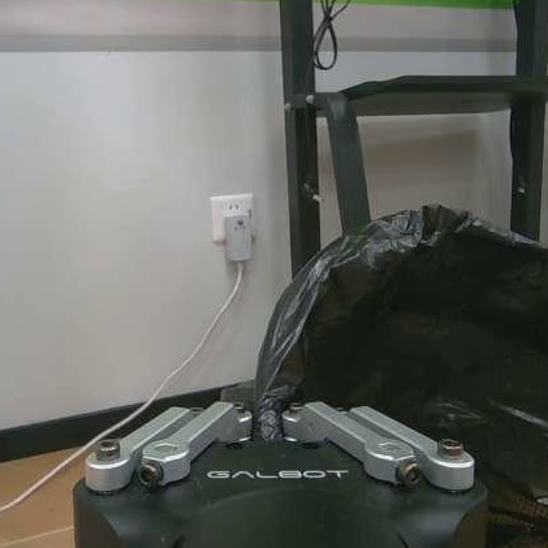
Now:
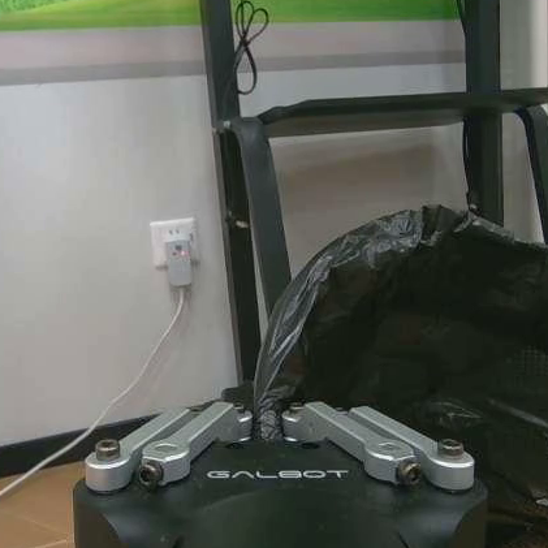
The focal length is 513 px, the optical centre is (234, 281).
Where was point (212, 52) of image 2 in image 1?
[292, 28]
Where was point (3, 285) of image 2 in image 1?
[65, 256]
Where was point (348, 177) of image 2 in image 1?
[398, 160]
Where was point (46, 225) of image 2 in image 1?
[110, 196]
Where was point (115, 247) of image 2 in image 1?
[176, 221]
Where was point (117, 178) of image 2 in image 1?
[182, 152]
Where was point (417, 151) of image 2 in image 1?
[462, 137]
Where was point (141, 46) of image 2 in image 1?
[210, 18]
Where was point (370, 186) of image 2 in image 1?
[418, 169]
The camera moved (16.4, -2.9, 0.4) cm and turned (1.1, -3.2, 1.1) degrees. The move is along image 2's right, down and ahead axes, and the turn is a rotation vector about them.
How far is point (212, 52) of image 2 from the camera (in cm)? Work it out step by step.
Same point in image 1: (292, 28)
Lens distortion: small
Without the rotation = (292, 28) rotated by (-1.1, 3.2, -1.1) degrees = (316, 37)
Disparity in x = 316 − 212 = 104 px
Pixels from centre = 316 − 234 = 82 px
Depth = (focal length × move right − pixels from centre × move ahead) ÷ disparity = (513 × 16.4 − 82 × 0.4) ÷ 104 = (8413.2 − 32.8) ÷ 104 = 8380.4 ÷ 104 = 80.6 cm
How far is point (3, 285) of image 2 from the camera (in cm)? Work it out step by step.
Same point in image 1: (65, 256)
Lens distortion: small
Without the rotation = (65, 256) rotated by (-1.1, 3.2, -1.1) degrees = (96, 269)
Disparity in x = 96 − 3 = 93 px
Pixels from centre = 96 − 234 = -138 px
Depth = (focal length × move right − pixels from centre × move ahead) ÷ disparity = (513 × 16.4 − (-138) × 0.4) ÷ 93 = (8413.2 − (-55.2)) ÷ 93 = 8468.4 ÷ 93 = 91.1 cm
